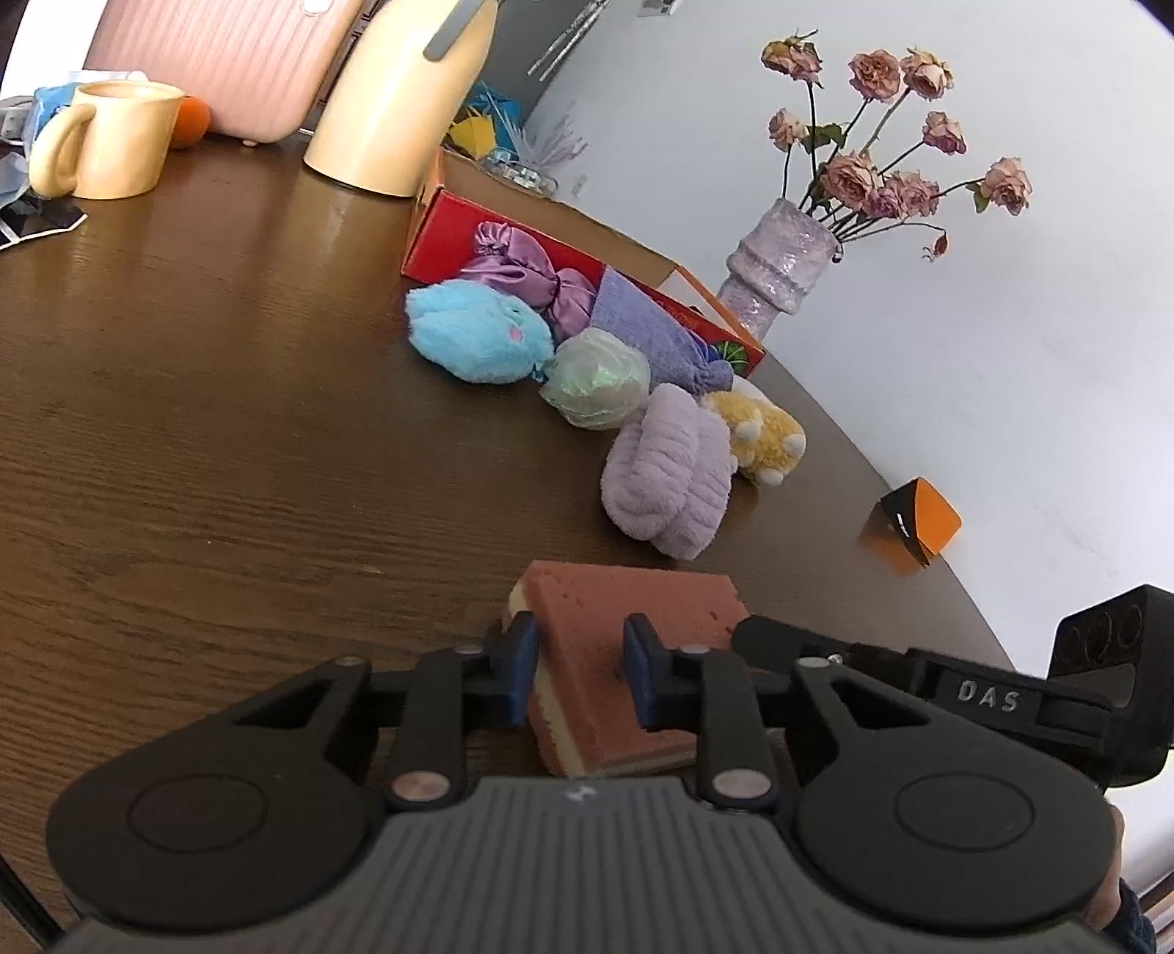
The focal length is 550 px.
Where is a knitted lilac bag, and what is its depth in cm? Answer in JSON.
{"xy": [654, 331], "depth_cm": 36.3}
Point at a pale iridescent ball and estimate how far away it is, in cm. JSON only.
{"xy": [599, 375], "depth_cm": 29.1}
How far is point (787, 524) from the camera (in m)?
0.393
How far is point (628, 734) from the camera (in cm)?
13.2
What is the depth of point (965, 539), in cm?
63.5
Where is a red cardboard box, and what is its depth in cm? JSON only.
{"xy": [441, 235], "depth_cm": 33.6}
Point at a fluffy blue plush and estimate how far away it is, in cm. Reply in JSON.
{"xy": [478, 335], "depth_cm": 27.5}
